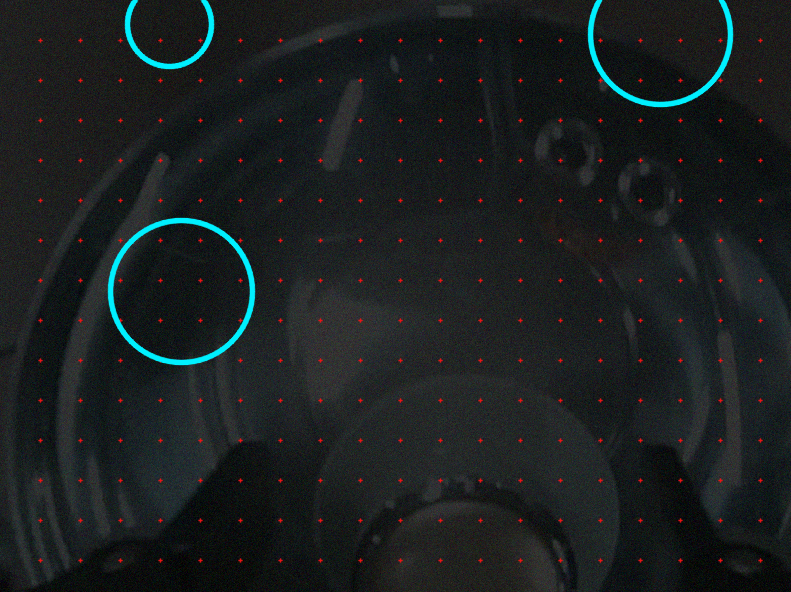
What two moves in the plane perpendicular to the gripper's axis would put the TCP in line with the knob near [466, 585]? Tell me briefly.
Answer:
Slide 0.2 centimetres right and 1.9 centimetres down.
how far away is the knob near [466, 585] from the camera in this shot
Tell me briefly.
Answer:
About 14.7 centimetres.
